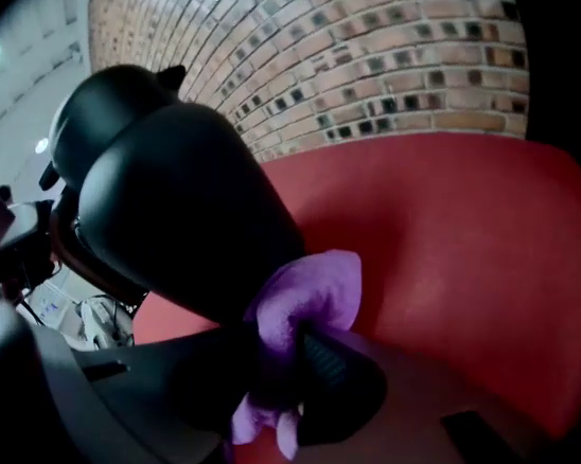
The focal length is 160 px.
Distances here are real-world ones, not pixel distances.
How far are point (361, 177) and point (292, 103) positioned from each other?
1.609 ft

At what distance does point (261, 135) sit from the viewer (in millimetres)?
679

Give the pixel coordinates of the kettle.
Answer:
(173, 193)

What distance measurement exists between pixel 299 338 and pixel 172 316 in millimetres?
266

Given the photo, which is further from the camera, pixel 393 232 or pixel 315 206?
pixel 315 206

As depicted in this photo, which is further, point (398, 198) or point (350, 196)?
point (350, 196)

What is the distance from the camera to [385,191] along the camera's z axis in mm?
185

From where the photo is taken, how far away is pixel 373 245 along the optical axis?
0.149 meters

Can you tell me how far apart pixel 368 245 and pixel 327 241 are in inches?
1.82

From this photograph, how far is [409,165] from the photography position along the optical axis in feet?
0.624

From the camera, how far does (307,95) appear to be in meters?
0.458

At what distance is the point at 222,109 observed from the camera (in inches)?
24.59

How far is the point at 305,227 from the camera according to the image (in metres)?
0.212

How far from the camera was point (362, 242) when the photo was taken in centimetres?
15.8

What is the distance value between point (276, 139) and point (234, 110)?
0.791 ft

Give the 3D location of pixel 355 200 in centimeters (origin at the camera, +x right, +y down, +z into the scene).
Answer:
(8.4, -4.1, 19.9)

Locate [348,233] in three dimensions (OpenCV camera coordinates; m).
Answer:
(0.064, 0.002, 0.173)

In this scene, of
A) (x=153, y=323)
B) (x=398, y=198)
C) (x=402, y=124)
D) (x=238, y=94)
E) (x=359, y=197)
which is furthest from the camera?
(x=238, y=94)
